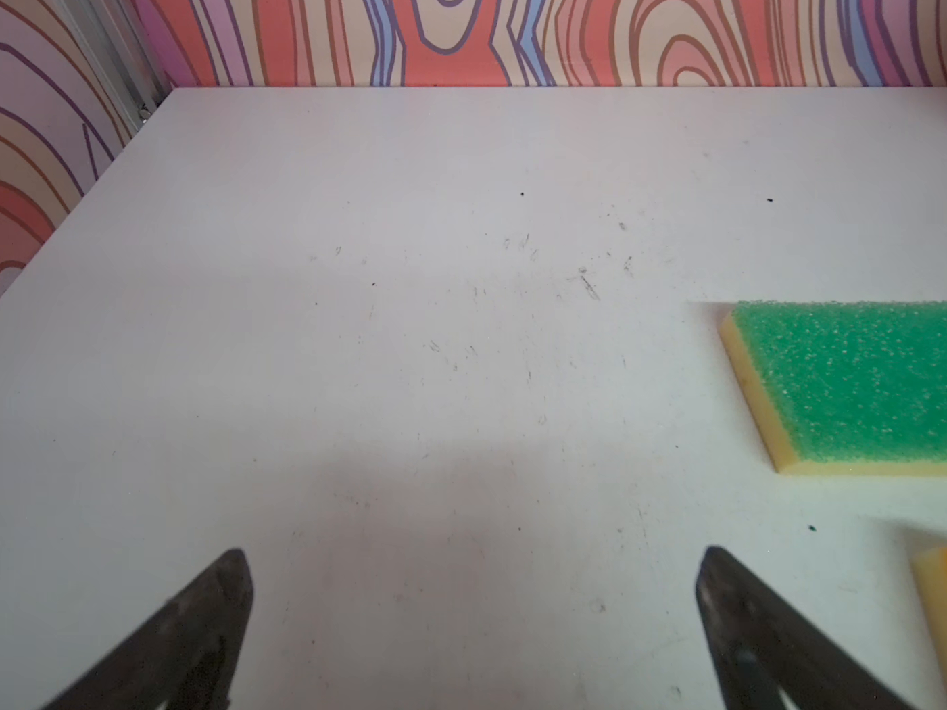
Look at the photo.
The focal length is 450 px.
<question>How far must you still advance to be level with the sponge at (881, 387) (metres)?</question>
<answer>0.084 metres.</answer>
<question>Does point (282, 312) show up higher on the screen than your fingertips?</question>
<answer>Yes.</answer>
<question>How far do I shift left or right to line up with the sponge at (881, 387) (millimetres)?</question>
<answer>162 millimetres right, more or less.</answer>
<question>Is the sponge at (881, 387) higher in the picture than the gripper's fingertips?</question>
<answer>Yes.</answer>
